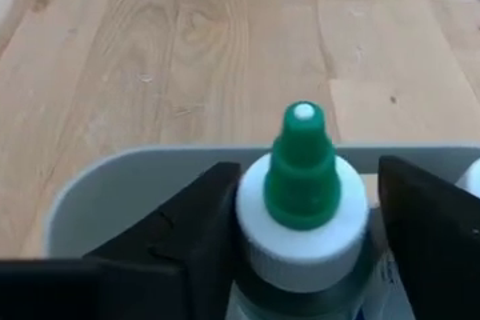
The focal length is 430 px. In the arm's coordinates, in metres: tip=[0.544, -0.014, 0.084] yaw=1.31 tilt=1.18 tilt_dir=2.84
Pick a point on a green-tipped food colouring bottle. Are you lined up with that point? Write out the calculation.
Green-tipped food colouring bottle: pixel (300, 206)
Spot straight below the gripper: (274, 307)
Offset right in the image ~ -0.007 m (measured in the arm's xy plane; from this camera angle, the point appears right of the landing spot)
Offset up in the image ~ -0.021 m (measured in the arm's xy plane; from this camera angle, the point appears above the landing spot)
Image right, in the arm's axes = (cos(yaw), sin(yaw)) = (cos(1.31), sin(1.31)) = (0.258, 0.966)
Image up, in the arm's axes = (-sin(yaw), cos(yaw)) = (-0.966, 0.258)
Move = offset right * image right + offset up * image up = -0.007 * (0.258, 0.966) + (-0.021) * (-0.966, 0.258) = (0.018, -0.012) m
New position = tip + move = (0.544, -0.014) + (0.018, -0.012) = (0.562, -0.026) m
Length of the move = sqrt(0.018**2 + (-0.012)**2) = 0.022 m
Lined up (within 0.02 m)? 0.022 >= 0.02, so no
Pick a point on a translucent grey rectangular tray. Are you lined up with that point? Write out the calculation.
Translucent grey rectangular tray: pixel (95, 206)
Spot straight below the gripper: (274, 307)
Offset right in the image ~ -0.054 m
Offset up in the image ~ -0.005 m (measured in the arm's xy plane; from this camera angle, the point appears above the landing spot)
Image right, in the arm's axes = (cos(yaw), sin(yaw)) = (cos(1.31), sin(1.31)) = (0.258, 0.966)
Image up, in the arm's axes = (-sin(yaw), cos(yaw)) = (-0.966, 0.258)
Move = offset right * image right + offset up * image up = -0.054 * (0.258, 0.966) + (-0.005) * (-0.966, 0.258) = (-0.009, -0.053) m
New position = tip + move = (0.544, -0.014) + (-0.009, -0.053) = (0.535, -0.067) m
Length of the move = sqrt((-0.009)**2 + (-0.053)**2) = 0.054 m
Lined up (within 0.02 m)? 0.054 >= 0.02, so no
